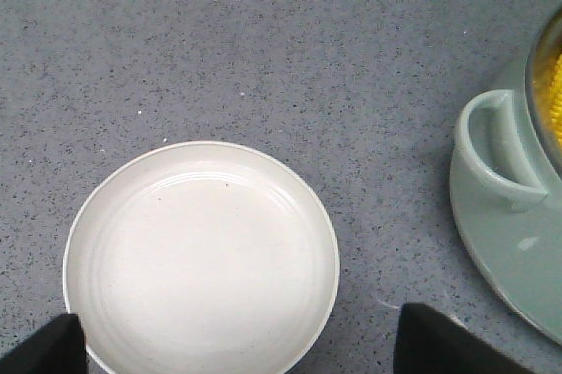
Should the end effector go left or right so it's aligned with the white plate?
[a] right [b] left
b
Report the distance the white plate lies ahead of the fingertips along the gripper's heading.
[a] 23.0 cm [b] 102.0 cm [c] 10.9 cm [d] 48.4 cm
a
